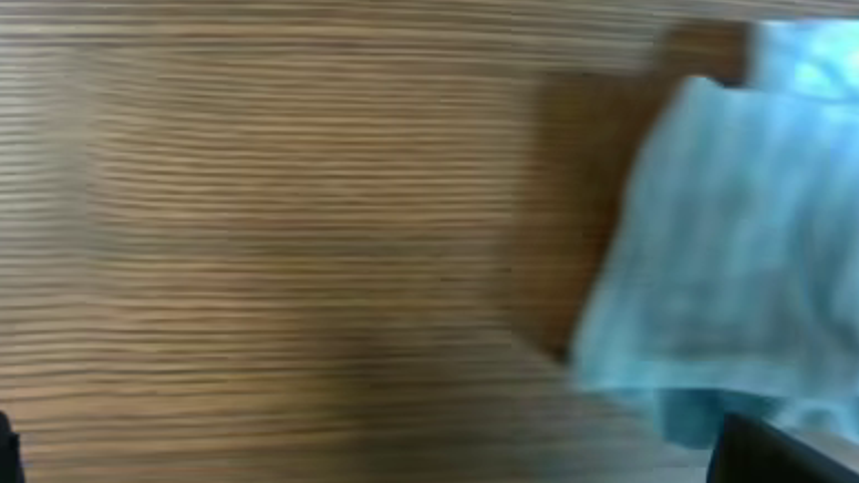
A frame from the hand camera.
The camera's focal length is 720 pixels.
Operator: does the tool need to go right to center on the striped fabric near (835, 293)
Reply YES or NO.
Robot: YES.
